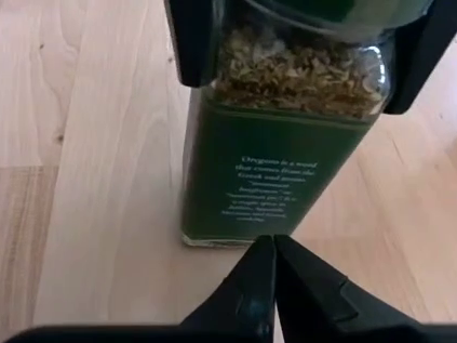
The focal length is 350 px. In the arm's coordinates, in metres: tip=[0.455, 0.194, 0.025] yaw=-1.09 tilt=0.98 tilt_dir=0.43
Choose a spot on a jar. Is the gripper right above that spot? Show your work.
Jar: at (246, 234)
Where the gripper would land: (255, 290)
Error right in the picture ≈ -0.005 m
Error up in the picture ≈ 0.009 m
Picture right, in the arm's axes = (cos(yaw), sin(yaw)) = (cos(-1.09), sin(-1.09)) = (0.462, -0.887)
Picture up, in the arm's axes = (-sin(yaw), cos(yaw)) = (0.887, 0.462)
Move = error right × picture right + error up × picture up = -0.005 × (0.462, -0.887) + 0.009 × (0.887, 0.462) = (0.006, 0.009) m
Target = tip + move = (0.455, 0.194) + (0.006, 0.009) = (0.461, 0.203) m
Distance to move = √(0.006² + 0.009²) = 0.011 m
Lined up (within 0.02 m)? 0.011 < 0.02, so yes
